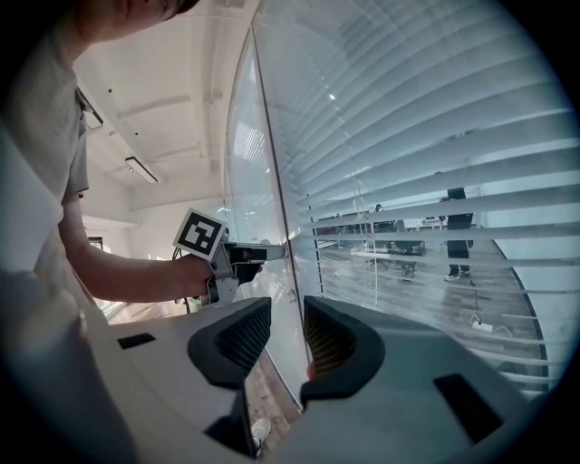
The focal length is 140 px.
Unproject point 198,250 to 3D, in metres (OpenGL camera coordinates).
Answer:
(-0.133, -0.030, -0.182)

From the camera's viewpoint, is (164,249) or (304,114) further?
(164,249)

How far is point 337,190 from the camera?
0.580 ft

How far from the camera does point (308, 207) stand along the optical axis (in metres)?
0.241

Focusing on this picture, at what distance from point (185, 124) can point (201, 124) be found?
38.9 cm

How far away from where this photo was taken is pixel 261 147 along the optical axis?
354 millimetres

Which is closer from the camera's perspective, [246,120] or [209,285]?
[209,285]

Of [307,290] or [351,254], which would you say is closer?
[351,254]

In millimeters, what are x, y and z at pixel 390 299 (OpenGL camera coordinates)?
(114, -78, -124)

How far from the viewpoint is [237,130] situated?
2.370ft

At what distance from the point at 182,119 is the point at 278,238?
3247 millimetres

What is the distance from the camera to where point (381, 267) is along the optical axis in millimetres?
135

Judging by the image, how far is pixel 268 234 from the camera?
0.417 m

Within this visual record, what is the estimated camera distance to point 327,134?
168mm

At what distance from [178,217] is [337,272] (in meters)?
4.849

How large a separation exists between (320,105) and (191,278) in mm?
336

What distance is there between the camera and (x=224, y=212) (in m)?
4.141
